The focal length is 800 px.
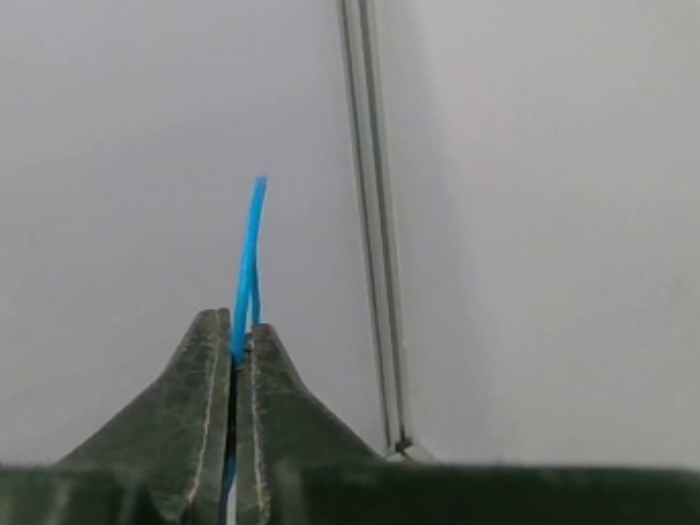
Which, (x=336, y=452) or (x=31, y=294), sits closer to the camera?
(x=336, y=452)

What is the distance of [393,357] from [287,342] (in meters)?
0.15

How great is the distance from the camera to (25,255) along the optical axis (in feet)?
2.49

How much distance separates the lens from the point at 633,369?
0.71 m

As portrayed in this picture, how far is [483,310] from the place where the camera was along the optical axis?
2.833 ft

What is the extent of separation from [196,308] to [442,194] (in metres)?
0.30

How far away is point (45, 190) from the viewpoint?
0.75 metres

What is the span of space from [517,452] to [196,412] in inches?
33.22

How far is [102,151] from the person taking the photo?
0.77 metres

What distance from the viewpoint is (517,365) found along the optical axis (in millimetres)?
842

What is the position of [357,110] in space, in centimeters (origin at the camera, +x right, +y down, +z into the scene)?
(0.6, -16.9, 89.4)

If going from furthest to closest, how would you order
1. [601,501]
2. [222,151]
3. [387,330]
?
1. [387,330]
2. [222,151]
3. [601,501]

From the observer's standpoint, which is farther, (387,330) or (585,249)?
(387,330)

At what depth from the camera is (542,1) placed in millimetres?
653

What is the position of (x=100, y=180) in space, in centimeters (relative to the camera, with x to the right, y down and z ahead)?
(-25.0, -8.3, 77.5)

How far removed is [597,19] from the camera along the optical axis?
614 mm

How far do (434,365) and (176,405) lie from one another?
0.91 meters
